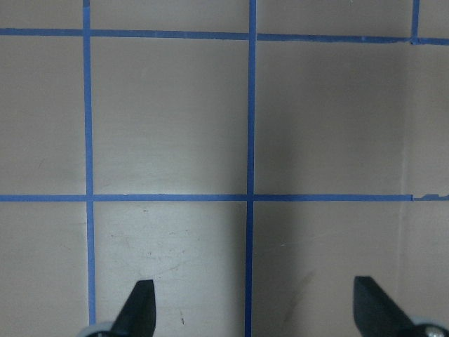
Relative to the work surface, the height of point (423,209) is zero centimetres.
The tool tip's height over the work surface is thirty-four centimetres.
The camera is forty-nine centimetres above the work surface.
